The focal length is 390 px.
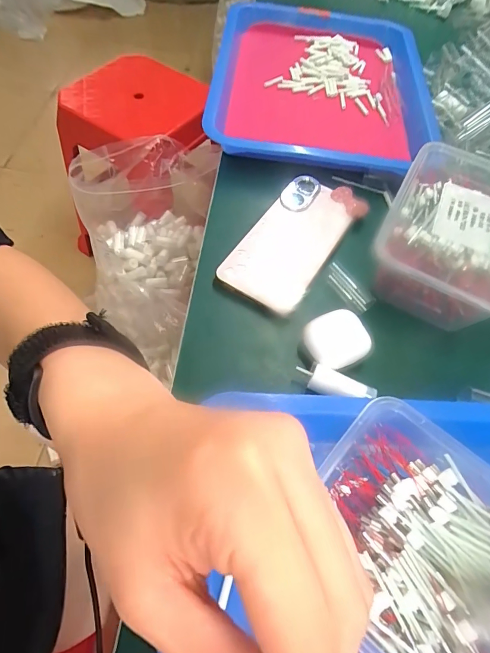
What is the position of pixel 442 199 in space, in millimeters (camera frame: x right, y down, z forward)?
(170, -109, 333)

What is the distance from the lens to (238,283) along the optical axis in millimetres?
335

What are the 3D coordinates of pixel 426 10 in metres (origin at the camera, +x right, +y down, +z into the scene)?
(0.310, -0.539, 0.660)

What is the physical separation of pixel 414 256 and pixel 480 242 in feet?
0.175

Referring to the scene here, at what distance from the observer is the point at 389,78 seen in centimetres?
51.6

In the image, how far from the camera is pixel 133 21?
6.708 feet

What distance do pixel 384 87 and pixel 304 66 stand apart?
0.109 meters

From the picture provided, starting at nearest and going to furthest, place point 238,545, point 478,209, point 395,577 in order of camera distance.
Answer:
1. point 238,545
2. point 395,577
3. point 478,209

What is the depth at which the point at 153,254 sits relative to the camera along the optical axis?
0.769 m

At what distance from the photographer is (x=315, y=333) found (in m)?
0.301

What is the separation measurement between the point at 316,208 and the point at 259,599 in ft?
1.195

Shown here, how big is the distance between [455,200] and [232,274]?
201mm

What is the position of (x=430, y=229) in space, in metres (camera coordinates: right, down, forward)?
(0.151, -0.079, 0.314)

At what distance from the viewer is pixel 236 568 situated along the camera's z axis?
0.084m

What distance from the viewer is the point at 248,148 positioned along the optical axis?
395mm

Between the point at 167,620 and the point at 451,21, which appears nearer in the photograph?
the point at 167,620

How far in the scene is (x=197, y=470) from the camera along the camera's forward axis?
0.089 meters

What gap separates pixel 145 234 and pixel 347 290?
1.802ft

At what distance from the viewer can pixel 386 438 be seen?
0.788ft

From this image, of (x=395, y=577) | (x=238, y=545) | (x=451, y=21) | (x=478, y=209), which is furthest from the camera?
(x=451, y=21)

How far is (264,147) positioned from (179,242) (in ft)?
1.429

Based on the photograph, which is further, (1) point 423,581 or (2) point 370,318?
(2) point 370,318

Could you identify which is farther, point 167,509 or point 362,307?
point 362,307
